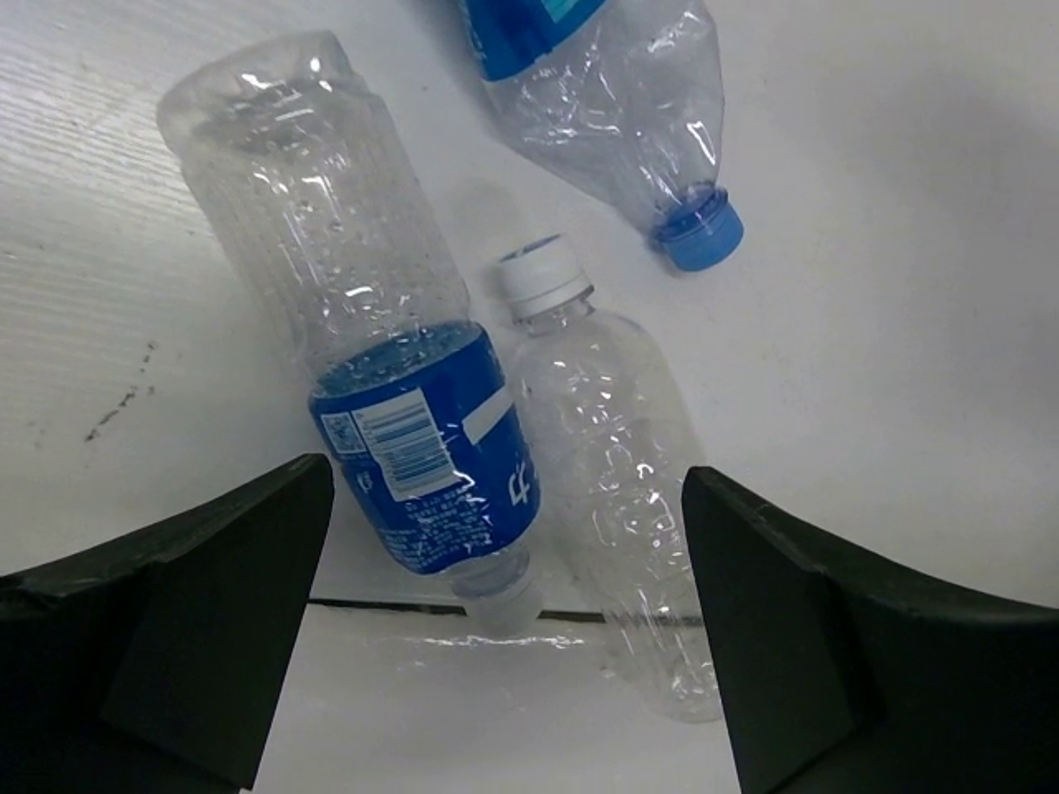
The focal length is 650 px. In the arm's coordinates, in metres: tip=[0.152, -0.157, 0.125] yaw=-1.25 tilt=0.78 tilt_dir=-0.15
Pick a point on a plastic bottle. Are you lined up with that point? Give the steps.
Plastic bottle: at (613, 437)
Spot straight below the gripper: (437, 424)
Error right in the image ~ 0.096 m
Error up in the image ~ -0.027 m
Image right, in the arm's axes = (cos(yaw), sin(yaw)) = (cos(-1.25), sin(-1.25)) = (0.315, -0.949)
Image up, in the arm's axes = (-sin(yaw), cos(yaw)) = (0.949, 0.315)
Move = error right * image right + error up * image up = 0.096 * (0.315, -0.949) + (-0.027) * (0.949, 0.315) = (0.005, -0.100) m
New position = tip + move = (0.152, -0.157) + (0.005, -0.100) = (0.157, -0.257) m
Length of the move = sqrt(0.005**2 + (-0.100)**2) = 0.100 m
Lined up (within 0.02 m)? 0.100 >= 0.02, so no
